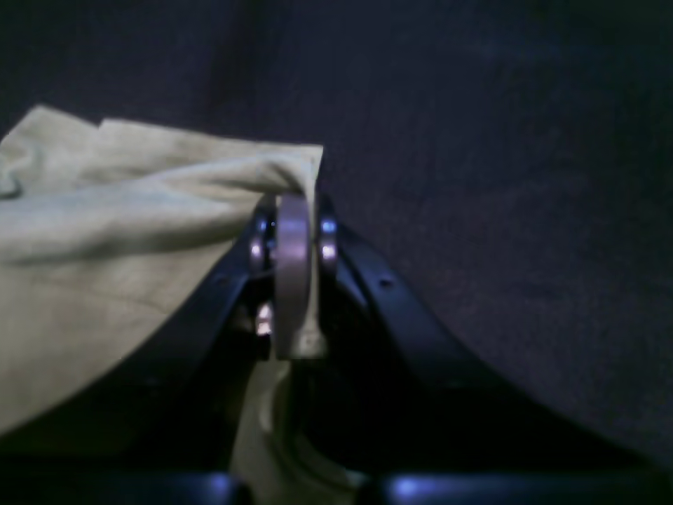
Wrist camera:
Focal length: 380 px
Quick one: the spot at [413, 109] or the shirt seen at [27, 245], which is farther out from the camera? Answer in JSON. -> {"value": "spot at [413, 109]"}
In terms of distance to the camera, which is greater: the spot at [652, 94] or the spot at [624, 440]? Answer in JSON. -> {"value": "spot at [652, 94]"}
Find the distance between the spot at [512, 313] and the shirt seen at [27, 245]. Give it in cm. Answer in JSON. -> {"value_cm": 20.4}
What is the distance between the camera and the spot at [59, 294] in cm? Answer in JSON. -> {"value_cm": 14.3}
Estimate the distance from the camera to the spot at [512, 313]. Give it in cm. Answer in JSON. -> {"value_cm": 17.7}
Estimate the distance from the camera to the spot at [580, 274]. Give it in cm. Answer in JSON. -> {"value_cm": 18.1}
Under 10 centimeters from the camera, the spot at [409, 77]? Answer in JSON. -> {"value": false}
